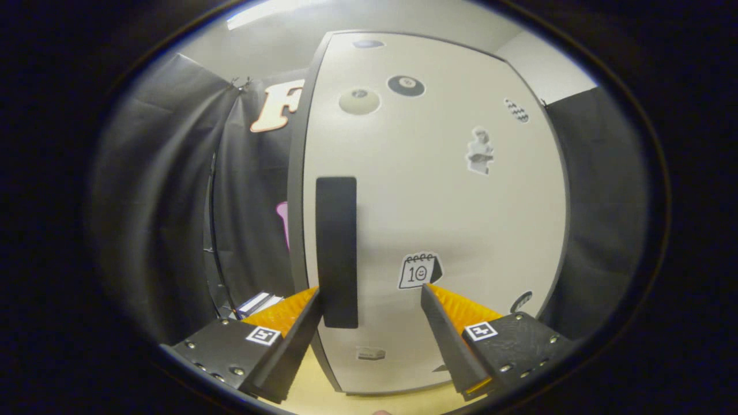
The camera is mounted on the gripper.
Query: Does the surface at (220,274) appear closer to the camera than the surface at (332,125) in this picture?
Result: no
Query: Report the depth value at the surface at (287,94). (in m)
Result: 0.566 metres
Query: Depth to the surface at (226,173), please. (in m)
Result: 0.562 metres
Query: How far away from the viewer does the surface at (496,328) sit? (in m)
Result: 0.061 metres
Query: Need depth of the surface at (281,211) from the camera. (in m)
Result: 0.588 metres
